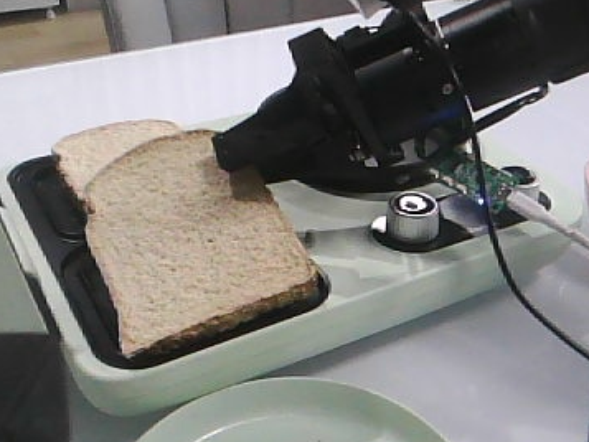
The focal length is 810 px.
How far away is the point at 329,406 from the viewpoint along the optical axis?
44.7cm

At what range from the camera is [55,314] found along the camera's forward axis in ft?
1.458

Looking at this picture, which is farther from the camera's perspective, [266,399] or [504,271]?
[504,271]

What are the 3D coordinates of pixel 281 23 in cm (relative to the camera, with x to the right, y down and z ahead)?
(-2.4, -36.0, 147.8)

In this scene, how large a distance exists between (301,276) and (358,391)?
0.071 metres

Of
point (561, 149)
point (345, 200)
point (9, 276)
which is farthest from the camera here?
point (561, 149)

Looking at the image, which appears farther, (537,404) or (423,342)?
(423,342)

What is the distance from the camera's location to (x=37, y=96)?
83.0 cm

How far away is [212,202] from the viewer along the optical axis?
0.485 m

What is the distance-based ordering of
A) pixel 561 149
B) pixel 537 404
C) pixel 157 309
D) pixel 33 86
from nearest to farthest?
pixel 157 309 → pixel 537 404 → pixel 561 149 → pixel 33 86

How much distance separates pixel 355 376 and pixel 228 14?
3.616ft

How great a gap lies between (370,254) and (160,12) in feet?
3.257

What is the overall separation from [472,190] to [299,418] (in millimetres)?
170

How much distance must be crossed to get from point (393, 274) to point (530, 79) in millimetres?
137

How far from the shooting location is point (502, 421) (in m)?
0.454

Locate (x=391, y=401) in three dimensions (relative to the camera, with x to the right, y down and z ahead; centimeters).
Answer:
(5.2, 9.7, 43.5)

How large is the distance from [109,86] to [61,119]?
3.26 inches

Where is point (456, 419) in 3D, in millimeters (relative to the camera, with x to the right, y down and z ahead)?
(91, 112, 455)

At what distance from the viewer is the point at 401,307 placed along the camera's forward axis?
0.479 meters

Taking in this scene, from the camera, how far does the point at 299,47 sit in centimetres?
41.9

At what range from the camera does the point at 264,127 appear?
1.516ft

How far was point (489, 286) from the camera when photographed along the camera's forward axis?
514mm
